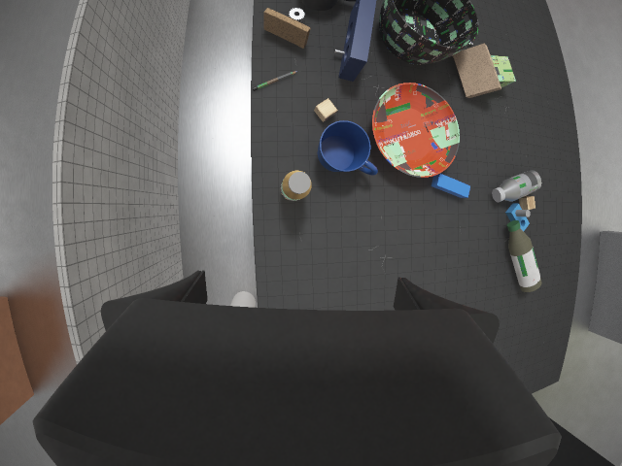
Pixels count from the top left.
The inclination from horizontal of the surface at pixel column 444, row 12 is 80°.
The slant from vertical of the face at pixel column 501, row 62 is 90°.
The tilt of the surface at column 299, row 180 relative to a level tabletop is 0°.
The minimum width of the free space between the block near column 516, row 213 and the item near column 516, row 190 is 0.5 inches.
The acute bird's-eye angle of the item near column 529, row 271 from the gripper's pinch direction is 59°.
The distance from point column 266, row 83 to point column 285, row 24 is 4.7 inches.
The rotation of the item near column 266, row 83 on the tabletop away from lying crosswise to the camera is 26°.
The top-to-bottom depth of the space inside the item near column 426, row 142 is 1.7 inches.
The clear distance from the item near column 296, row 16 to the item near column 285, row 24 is 1.2 inches.
